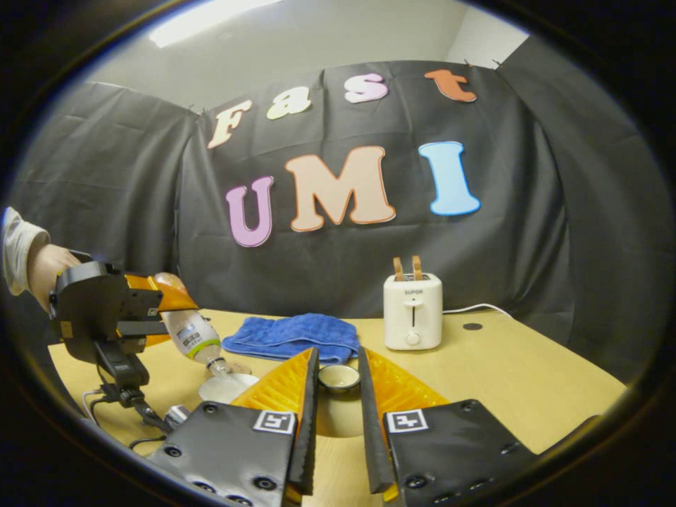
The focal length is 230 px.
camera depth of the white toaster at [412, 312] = 15.8 inches.
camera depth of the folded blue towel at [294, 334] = 17.9 inches.
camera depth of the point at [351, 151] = 29.9 inches.
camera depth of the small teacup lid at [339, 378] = 4.4 inches.
